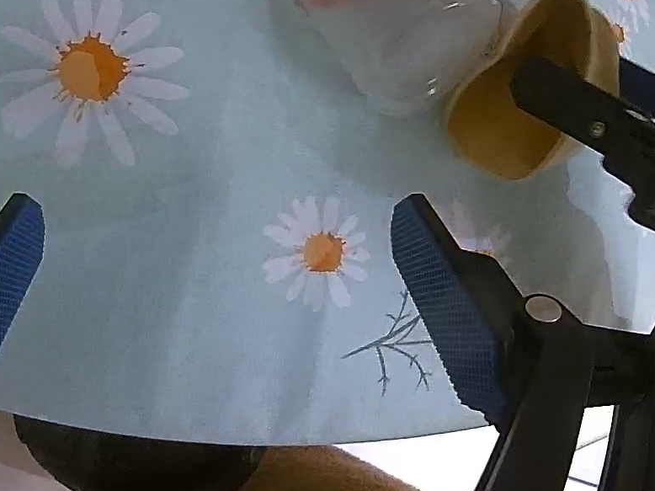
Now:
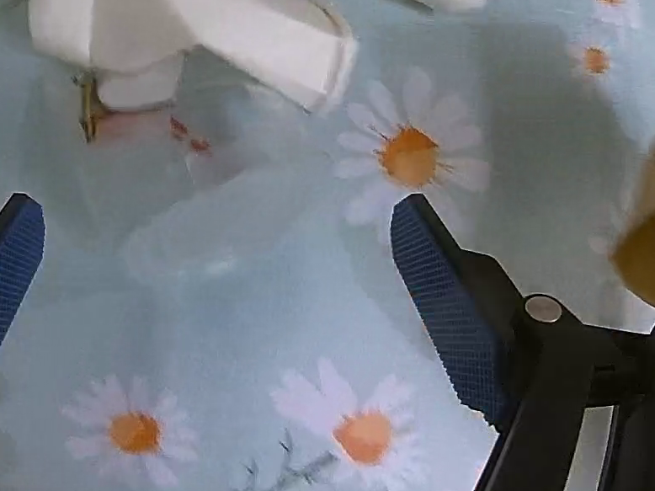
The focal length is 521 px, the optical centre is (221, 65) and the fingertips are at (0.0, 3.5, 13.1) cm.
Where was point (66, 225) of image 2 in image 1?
[290, 67]
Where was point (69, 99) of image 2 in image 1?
out of view
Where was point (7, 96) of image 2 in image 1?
out of view
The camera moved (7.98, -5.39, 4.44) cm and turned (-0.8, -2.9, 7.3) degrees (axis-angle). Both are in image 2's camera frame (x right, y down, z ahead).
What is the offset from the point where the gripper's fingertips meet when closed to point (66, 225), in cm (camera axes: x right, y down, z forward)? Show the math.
Match in image 1: (290, 67)
Lens distortion: large, but it mostly cancels out here
Corrected for the turn = (290, 67) rotated by (0.8, 2.9, -7.3) degrees = (316, 49)
Disparity in x = 316 - 66 = 250 px
Pixels from centre = 316 - 221 = 95 px
Depth = (focal length · move right - pixels from centre · move ahead) / disparity = (521 · 7.98 - 95 · 4.44) / 250 = (4157.58 - 421.8) / 250 = 3735.78 / 250 = 14.9 cm
Right of the camera ≈ -4.8 cm
Down from the camera ≈ 4.9 cm
Offset = (right, down, depth) - fingertips = (-4.8, 4.9, 14.9) - (0.0, 3.5, 13.1) = (-4.8, 1.4, 1.8) cm
If I closed now, would that point be between the fingertips? no
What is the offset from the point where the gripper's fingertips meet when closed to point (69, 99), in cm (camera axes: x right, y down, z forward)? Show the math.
Match in image 1: out of view, so can't triangulate
Depth by eye ≈ 16.1 cm
Right of the camera ≈ -4.9 cm
Down from the camera ≈ 1.1 cm
Offset = (right, down, depth) - fingertips = (-4.9, 1.1, 16.1) - (0.0, 3.5, 13.1) = (-4.9, -2.4, 3.0) cm
If I closed now, would that point be between the fingertips? no
